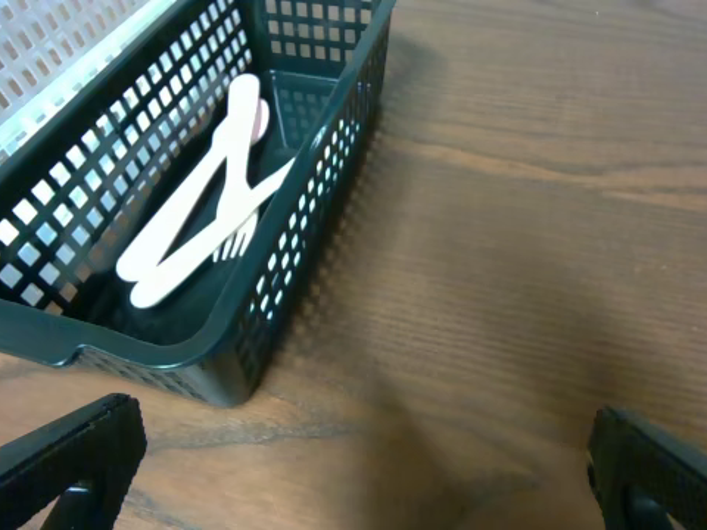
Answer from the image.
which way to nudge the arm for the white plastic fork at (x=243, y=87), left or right left
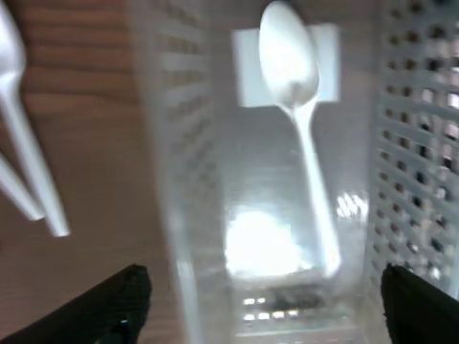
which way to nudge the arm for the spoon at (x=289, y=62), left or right right
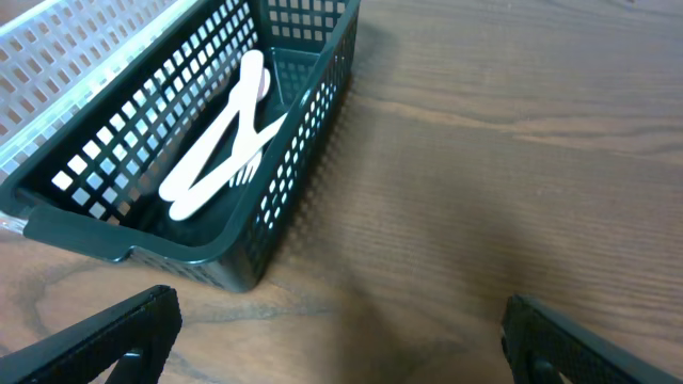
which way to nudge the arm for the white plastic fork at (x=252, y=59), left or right left
